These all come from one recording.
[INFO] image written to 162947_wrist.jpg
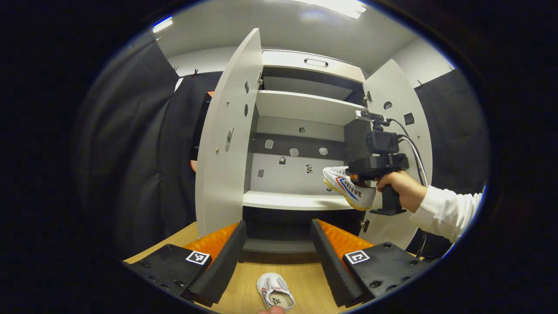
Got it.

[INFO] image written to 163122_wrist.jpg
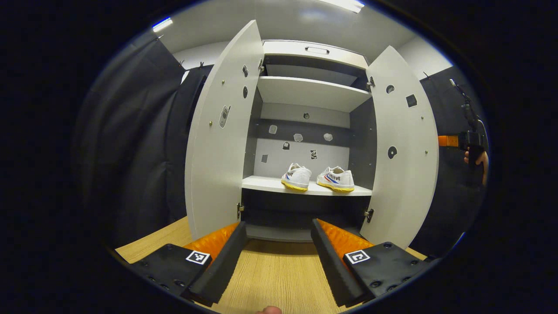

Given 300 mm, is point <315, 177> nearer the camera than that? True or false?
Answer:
false
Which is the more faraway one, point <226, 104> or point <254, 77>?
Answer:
point <254, 77>
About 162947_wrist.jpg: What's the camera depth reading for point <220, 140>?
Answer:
~218 mm
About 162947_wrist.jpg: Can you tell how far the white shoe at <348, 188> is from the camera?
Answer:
~316 mm
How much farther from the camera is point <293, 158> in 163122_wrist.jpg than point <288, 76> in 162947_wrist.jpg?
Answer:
162 mm
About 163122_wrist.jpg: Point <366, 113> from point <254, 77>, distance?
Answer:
~479 mm
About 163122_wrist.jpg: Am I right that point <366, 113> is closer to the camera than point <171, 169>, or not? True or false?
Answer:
true
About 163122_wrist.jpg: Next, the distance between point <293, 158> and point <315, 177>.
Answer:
~166 mm
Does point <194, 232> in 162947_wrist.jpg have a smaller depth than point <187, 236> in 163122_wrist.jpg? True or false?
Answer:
false
